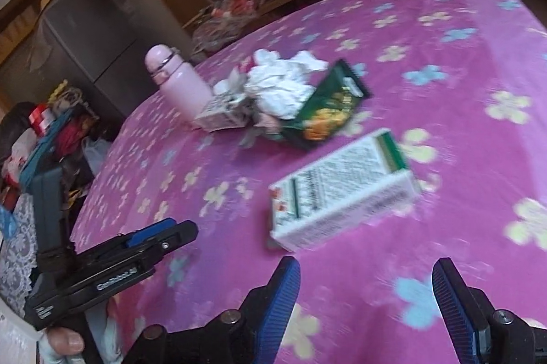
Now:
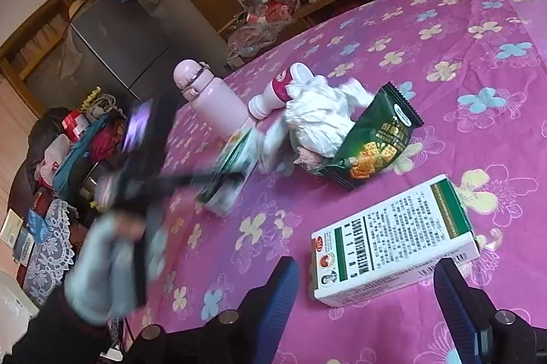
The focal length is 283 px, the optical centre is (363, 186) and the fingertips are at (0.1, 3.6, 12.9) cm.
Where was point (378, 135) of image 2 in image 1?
[330, 103]
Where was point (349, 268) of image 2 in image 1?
[302, 208]
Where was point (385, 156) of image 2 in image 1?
[336, 120]
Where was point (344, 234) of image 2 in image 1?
[298, 182]
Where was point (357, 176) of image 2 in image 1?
[311, 137]
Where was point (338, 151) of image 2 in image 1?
[295, 115]
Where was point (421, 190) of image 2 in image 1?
[366, 141]
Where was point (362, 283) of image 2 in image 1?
[314, 219]
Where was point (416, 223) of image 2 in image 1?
[361, 166]
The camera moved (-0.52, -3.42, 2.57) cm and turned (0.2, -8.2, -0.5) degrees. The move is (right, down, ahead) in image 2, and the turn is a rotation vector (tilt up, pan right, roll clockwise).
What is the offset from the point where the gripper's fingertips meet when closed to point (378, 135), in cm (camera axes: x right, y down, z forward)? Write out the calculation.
Same point in image 1: (330, 103)
Lens distortion: too large to triangulate
Estimated depth ≈ 22.3 cm
Right of the camera = (x - centre x) × depth / focal length = (378 - 363) × 22.3 / 283 = 1.2 cm
Down from the camera = (y - centre y) × depth / focal length = (135 - 186) × 22.3 / 283 = -4.0 cm
From the fingertips = (right, down, depth) - fingertips = (1.2, -4.0, 22.3) - (0.1, 3.6, 12.9) = (1.1, -7.6, 9.4) cm
If I closed now, would that point be between the fingertips? no
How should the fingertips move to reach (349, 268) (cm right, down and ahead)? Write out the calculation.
Same point in image 1: (302, 208)
Lens distortion: small
Without the rotation = (302, 208) rotated by (-0.2, 8.2, 0.5) degrees = (343, 208)
Parallax in y = 208 - 268 = -60 px
Pixels from centre = 208 - 186 = 22 px
Depth = (focal length × move down - pixels from centre × move ahead) / parallax = (283 × (-3.42) - 22 × 2.57) / (-60) = (-967.86 - 56.54) / (-60) = -1024.4 / (-60) = 17.1 cm
Right of the camera ≈ -0.8 cm
Down from the camera ≈ 5.1 cm
From the fingertips = (right, down, depth) - fingertips = (-0.8, 5.1, 17.1) - (0.1, 3.6, 12.9) = (-0.9, 1.5, 4.2) cm
If I closed now, would that point be between the fingertips? no
